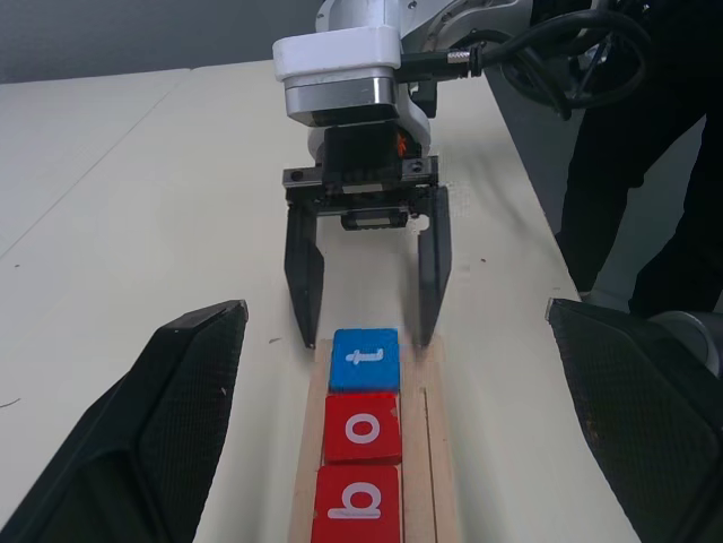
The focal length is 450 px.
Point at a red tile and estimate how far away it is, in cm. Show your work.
Pixel: (363, 434)
Edges: (324, 428), (399, 428)
Size in pixels = 399 - 324 = 75 px
Physical size ≈ 3.0 cm
Distance = focal length · physical size / size in pixels = 450 · 3.0 / 75 = 18.0 cm
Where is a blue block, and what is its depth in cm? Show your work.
Pixel: (365, 355)
Edges: (332, 360), (399, 360)
Size in pixels = 399 - 332 = 67 px
Physical size ≈ 3.0 cm
Distance = focal length · physical size / size in pixels = 450 · 3.0 / 67 = 20.1 cm
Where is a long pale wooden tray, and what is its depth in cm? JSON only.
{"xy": [427, 477], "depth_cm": 17.3}
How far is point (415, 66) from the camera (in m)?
0.160
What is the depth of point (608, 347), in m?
0.079
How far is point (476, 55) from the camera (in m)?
0.160
